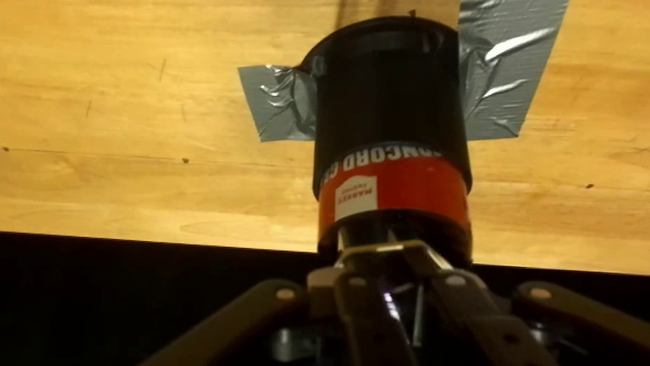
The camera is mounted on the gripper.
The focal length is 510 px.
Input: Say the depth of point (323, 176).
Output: approximately 0.249 meters
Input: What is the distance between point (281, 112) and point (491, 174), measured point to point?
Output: approximately 0.166 meters
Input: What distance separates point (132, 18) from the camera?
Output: approximately 0.259 meters
